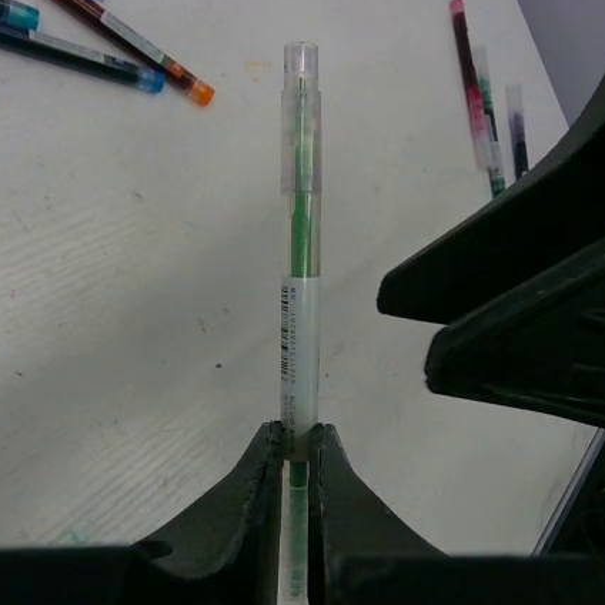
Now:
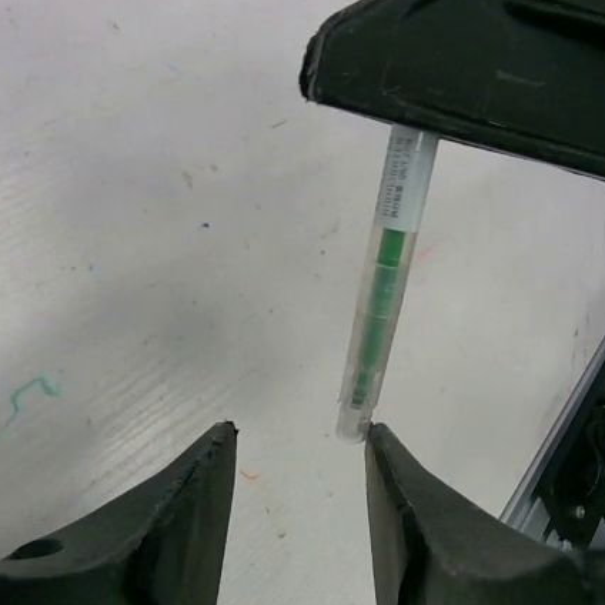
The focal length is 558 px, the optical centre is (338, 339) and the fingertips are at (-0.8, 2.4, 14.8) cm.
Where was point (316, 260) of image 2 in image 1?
[321, 382]
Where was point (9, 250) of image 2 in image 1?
[44, 416]
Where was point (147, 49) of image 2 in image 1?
[166, 211]
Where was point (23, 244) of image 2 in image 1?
[56, 409]
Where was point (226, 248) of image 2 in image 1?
[236, 384]
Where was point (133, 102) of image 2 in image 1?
[153, 261]
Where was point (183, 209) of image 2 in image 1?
[197, 353]
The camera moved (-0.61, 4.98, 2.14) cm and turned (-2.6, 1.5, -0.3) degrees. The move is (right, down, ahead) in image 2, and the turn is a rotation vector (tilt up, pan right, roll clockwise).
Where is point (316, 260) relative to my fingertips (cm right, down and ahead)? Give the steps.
In image 1: (321, 382)
Lens distortion: small
Corrected for the turn = (321, 382) rotated by (2.6, -1.5, 0.3) degrees = (306, 357)
Disparity in y = 357 - 260 = 97 px
Pixels from centre = 357 - 339 = 18 px
Depth = (focal length * move down - pixels from centre * move ahead) / disparity = (558 * 4.98 - 18 * 2.14) / 97 = (2778.84 - 38.52) / 97 = 2740.32 / 97 = 28.3 cm
Right of the camera = (x - centre x) * depth / focal length = (316 - 338) * 28.3 / 558 = -1.1 cm
Down from the camera = (y - centre y) * depth / focal length = (260 - 339) * 28.3 / 558 = -4.0 cm
From the fingertips = (right, down, depth) - fingertips = (-1.1, -4.0, 28.3) - (-0.8, 2.4, 14.8) = (-0.3, -6.4, 13.5) cm
Between the fingers? no
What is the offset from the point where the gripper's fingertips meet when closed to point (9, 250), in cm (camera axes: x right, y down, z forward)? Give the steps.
In image 1: (44, 416)
Lens distortion: small
Corrected for the turn = (44, 416) rotated by (2.6, -1.5, 0.3) degrees = (26, 390)
Disparity in y = 390 - 250 = 140 px
Pixels from centre = 390 - 339 = 51 px
Depth = (focal length * move down - pixels from centre * move ahead) / disparity = (558 * 4.98 - 51 * 2.14) / 140 = (2778.84 - 109.14) / 140 = 2669.7 / 140 = 19.1 cm
Right of the camera = (x - centre x) * depth / focal length = (9 - 338) * 19.1 / 558 = -11.3 cm
Down from the camera = (y - centre y) * depth / focal length = (250 - 339) * 19.1 / 558 = -3.0 cm
From the fingertips = (right, down, depth) - fingertips = (-11.3, -3.0, 19.1) - (-0.8, 2.4, 14.8) = (-10.5, -5.4, 4.3) cm
Between the fingers? no
